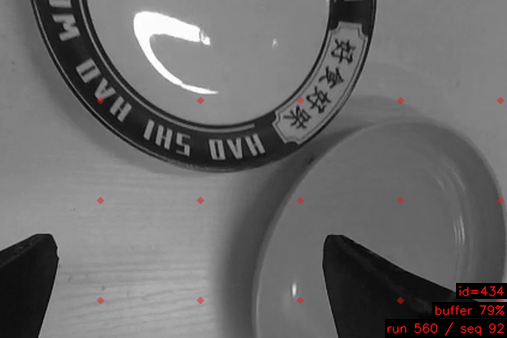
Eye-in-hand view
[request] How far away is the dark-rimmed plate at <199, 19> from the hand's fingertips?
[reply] 5 inches
